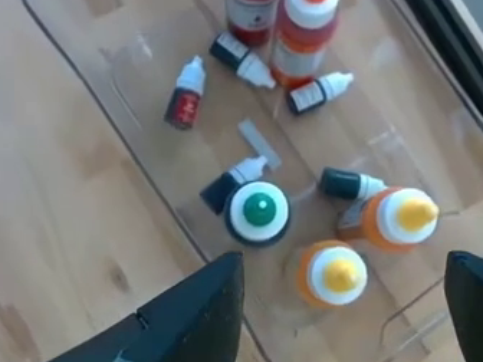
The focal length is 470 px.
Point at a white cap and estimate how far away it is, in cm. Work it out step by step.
Pixel: (337, 263)
Opposite edges: (328, 247), (346, 303)
Apparent size = sqrt((346 - 328)^2 + (303 - 247)^2) = 59 px
Actual size: about 2.7 cm
Distance = focal length * actual size / apparent size = 470 * 2.7 / 59 = 21.5 cm
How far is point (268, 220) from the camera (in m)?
0.214
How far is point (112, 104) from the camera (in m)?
0.311
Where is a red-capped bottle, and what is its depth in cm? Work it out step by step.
Pixel: (308, 5)
Opposite edges: (276, 16), (336, 26)
Apparent size = sqrt((336 - 276)^2 + (26 - 16)^2) = 61 px
Actual size: about 3.3 cm
Distance = focal length * actual size / apparent size = 470 * 3.3 / 61 = 25.4 cm
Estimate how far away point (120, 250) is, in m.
0.300
